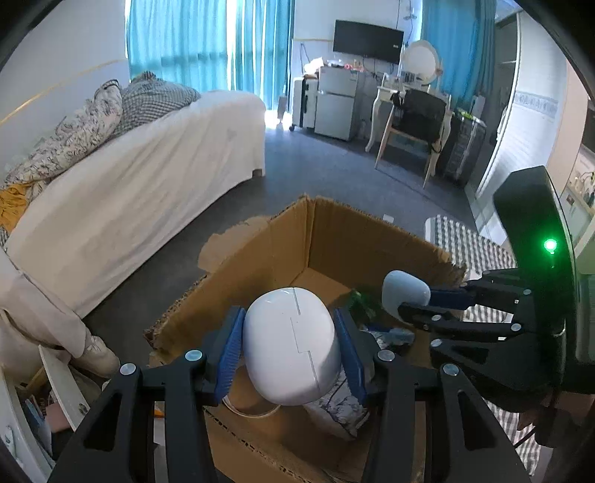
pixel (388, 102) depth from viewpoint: 157.9cm
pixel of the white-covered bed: (130, 178)
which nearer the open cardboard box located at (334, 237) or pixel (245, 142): the open cardboard box located at (334, 237)
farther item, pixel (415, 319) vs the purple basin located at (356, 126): not visible
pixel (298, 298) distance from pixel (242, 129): 124.0cm
